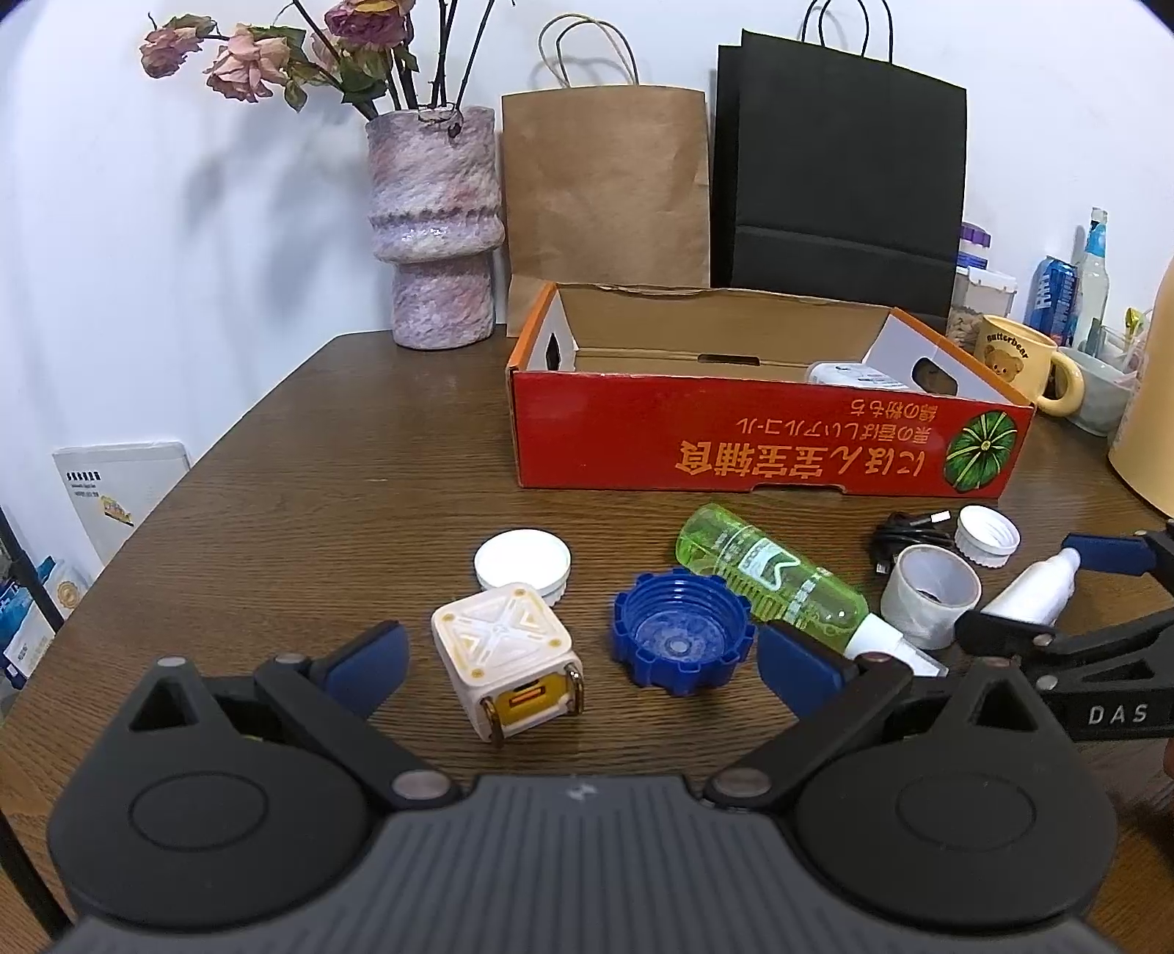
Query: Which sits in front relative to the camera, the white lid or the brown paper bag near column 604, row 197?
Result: the white lid
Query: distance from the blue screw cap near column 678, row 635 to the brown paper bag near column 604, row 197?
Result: 44.5 cm
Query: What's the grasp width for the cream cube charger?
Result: 4.2 cm
